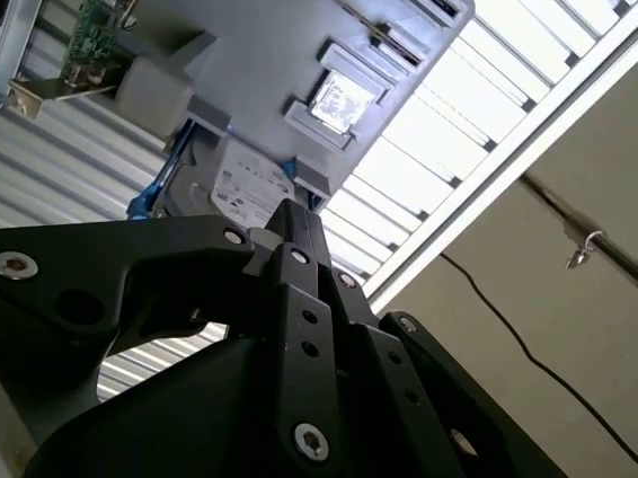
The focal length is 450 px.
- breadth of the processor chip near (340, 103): 37 millimetres
